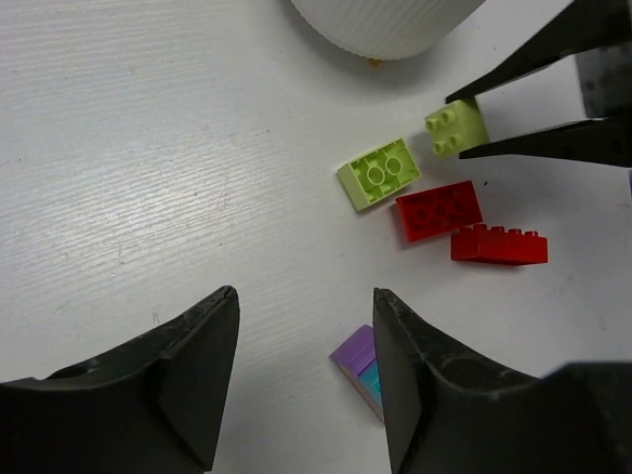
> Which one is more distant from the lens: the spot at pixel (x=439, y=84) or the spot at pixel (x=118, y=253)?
The spot at pixel (x=439, y=84).
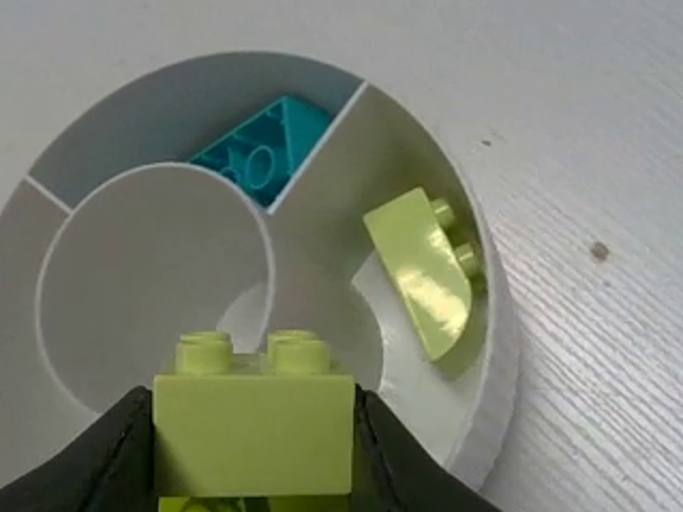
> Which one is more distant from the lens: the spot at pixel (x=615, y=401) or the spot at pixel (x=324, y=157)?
The spot at pixel (x=615, y=401).
